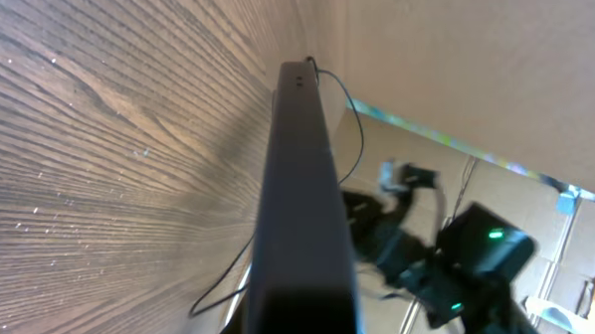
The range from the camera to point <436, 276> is 33.2 centimetres.
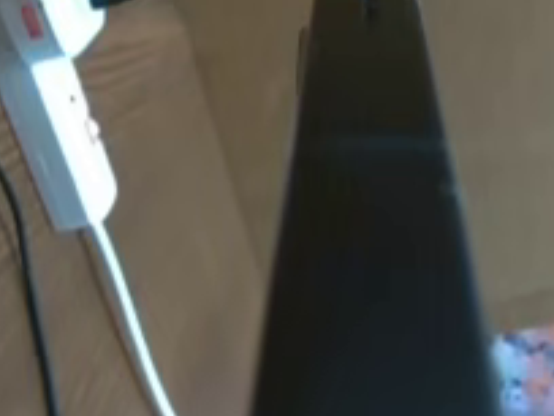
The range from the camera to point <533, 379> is 100.7 centimetres.
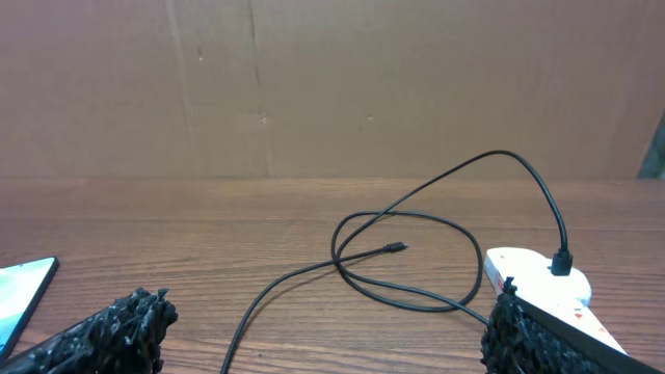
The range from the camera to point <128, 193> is 61.4 centimetres.
